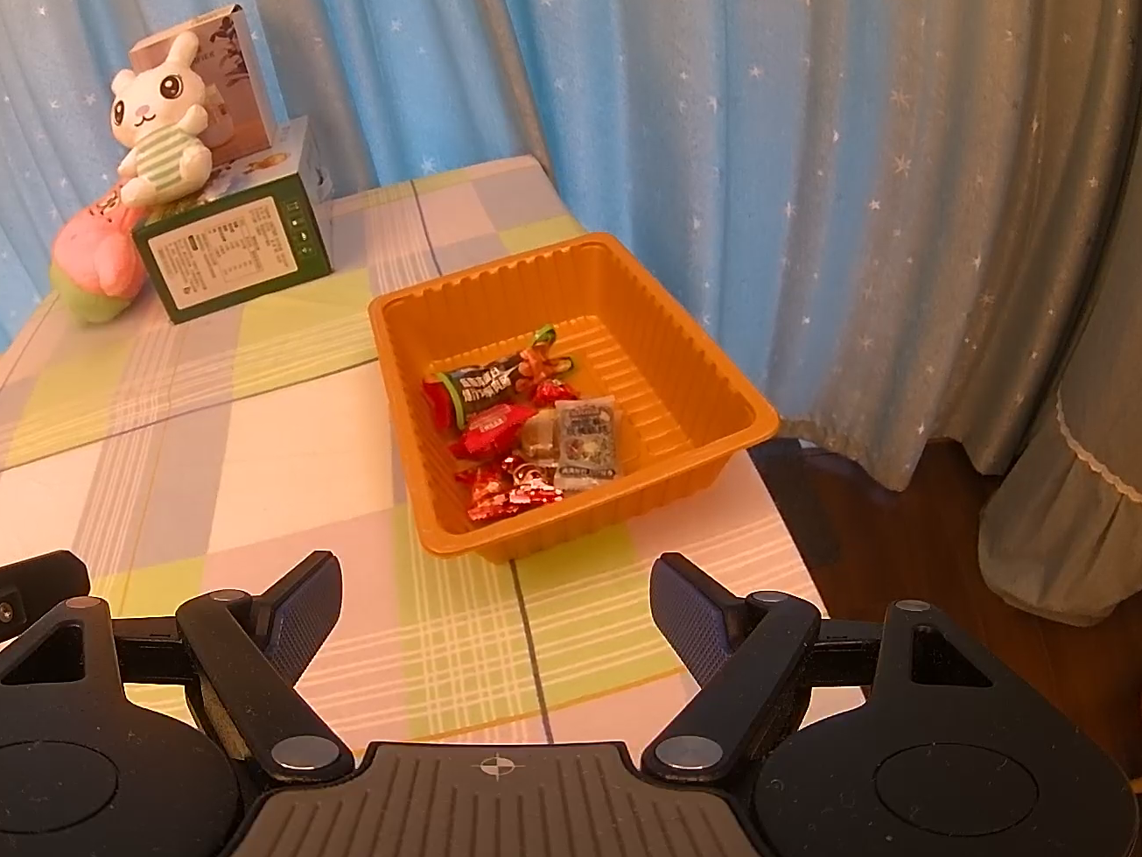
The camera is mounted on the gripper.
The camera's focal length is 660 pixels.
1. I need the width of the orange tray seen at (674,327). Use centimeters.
I'd put it at 22.0cm.
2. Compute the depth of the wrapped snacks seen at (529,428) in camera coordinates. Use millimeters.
It's about 450mm away.
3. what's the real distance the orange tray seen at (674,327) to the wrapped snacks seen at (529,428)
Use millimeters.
It's about 125mm.
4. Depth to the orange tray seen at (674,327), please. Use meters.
It's about 0.454m away.
